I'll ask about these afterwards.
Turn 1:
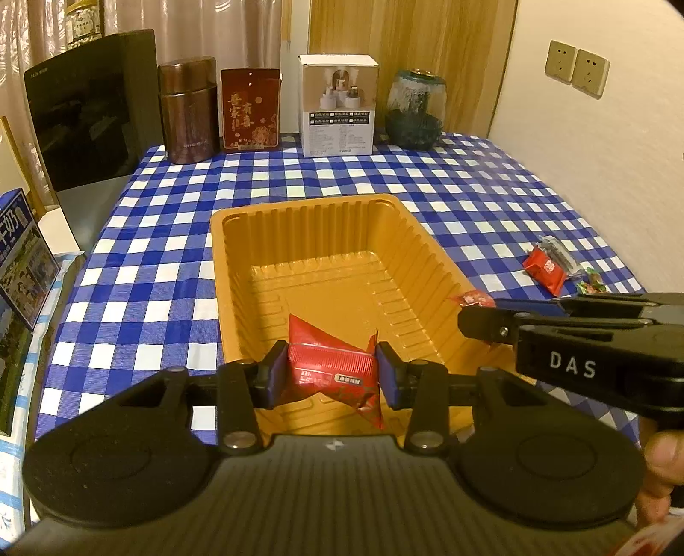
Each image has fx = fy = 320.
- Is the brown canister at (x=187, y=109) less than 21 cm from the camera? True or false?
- false
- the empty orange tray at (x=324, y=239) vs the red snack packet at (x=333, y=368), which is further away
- the empty orange tray
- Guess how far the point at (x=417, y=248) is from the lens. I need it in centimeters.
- 32.2 cm
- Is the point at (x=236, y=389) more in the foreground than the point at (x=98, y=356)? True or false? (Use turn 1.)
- true
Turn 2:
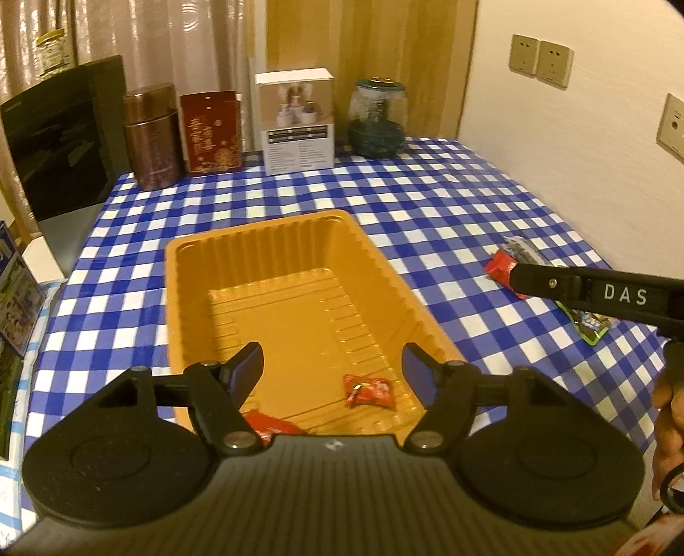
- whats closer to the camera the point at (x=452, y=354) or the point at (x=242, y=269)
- the point at (x=452, y=354)
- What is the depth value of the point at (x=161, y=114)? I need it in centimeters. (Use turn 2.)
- 46.4 cm
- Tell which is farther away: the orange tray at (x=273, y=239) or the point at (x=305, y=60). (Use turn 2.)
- the point at (x=305, y=60)
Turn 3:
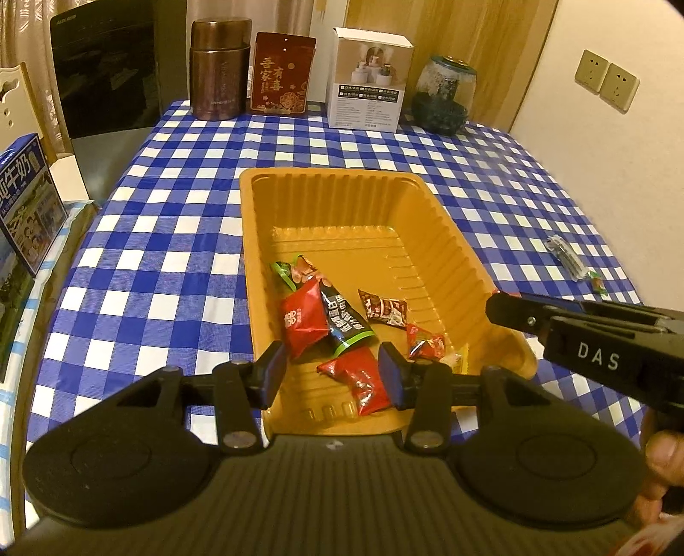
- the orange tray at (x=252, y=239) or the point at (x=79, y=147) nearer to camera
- the orange tray at (x=252, y=239)
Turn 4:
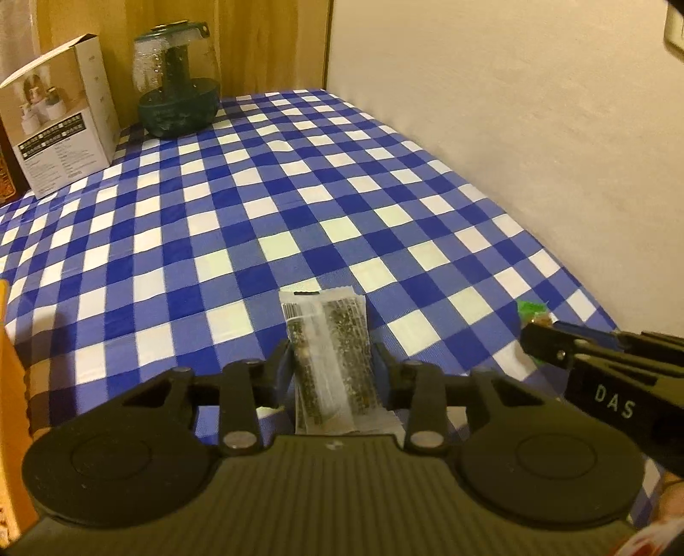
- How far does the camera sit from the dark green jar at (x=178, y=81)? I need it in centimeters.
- 32.6 cm
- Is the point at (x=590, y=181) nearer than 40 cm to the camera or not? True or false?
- true
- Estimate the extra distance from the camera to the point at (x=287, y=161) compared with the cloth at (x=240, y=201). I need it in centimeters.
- 5.4 cm
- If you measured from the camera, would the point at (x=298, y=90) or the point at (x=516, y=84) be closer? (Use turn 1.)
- the point at (x=298, y=90)
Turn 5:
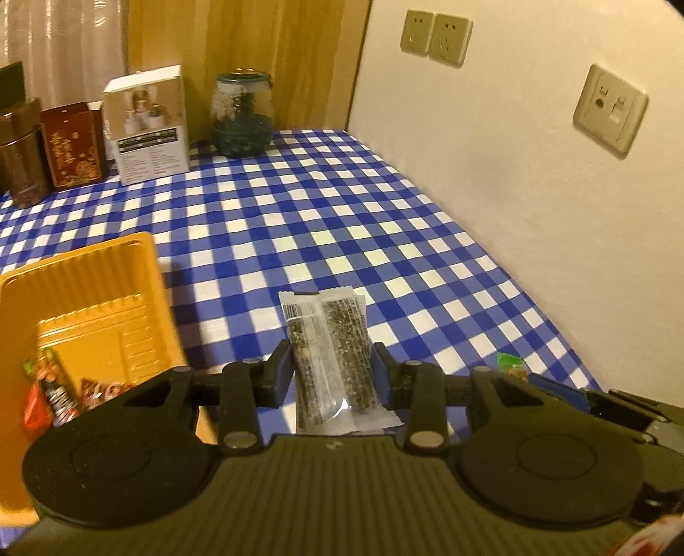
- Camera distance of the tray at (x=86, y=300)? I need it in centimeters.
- 28.4 cm
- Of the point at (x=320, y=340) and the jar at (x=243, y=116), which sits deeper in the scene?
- the jar at (x=243, y=116)
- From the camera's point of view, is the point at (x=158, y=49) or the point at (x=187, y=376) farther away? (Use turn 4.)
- the point at (x=158, y=49)
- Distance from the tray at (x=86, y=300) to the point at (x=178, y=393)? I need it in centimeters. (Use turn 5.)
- 31.8 cm
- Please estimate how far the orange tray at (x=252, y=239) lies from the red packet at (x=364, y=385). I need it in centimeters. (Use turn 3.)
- 14.2 cm
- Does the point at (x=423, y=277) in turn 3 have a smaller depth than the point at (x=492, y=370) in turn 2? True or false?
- false
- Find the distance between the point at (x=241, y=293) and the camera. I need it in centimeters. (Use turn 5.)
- 34.4 cm
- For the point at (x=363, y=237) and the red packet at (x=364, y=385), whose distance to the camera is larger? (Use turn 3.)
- the point at (x=363, y=237)
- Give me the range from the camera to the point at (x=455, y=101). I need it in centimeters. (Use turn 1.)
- 67.4 cm
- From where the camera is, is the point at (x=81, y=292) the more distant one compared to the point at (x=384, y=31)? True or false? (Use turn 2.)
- false
